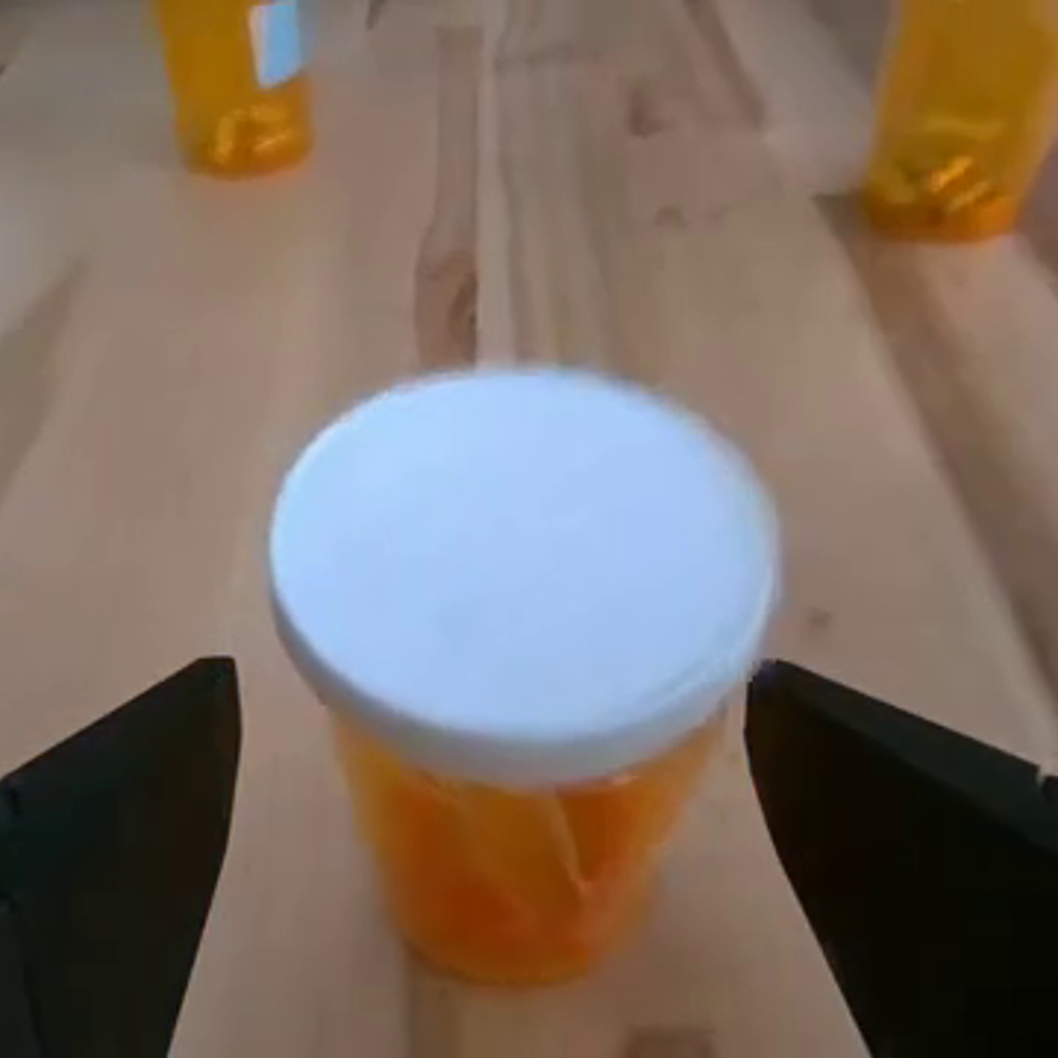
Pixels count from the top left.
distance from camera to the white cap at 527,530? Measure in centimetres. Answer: Around 8.4 centimetres.
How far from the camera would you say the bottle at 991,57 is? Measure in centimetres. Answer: Close to 20.2 centimetres.
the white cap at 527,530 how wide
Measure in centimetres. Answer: Somewhere near 4.3 centimetres.
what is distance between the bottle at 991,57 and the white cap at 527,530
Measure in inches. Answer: Roughly 7.6 inches.
